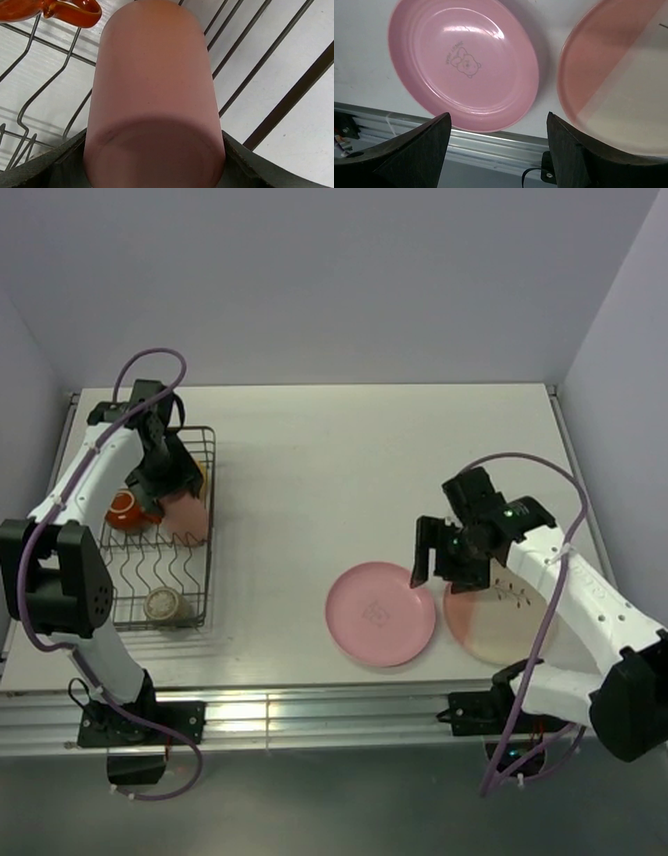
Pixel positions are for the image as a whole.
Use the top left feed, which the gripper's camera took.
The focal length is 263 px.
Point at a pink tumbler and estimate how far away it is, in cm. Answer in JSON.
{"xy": [151, 101], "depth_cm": 10.0}
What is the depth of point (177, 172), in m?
0.112
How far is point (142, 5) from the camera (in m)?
0.158
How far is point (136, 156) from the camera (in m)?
0.105
